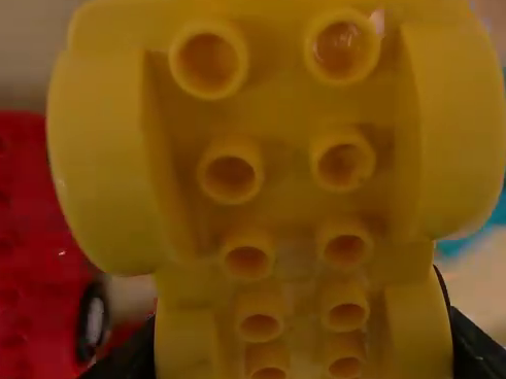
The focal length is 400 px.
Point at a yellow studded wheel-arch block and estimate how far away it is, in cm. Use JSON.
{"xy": [278, 89], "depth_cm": 6.0}
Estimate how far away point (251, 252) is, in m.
0.070
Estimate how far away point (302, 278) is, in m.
0.075
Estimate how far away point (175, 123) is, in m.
0.060
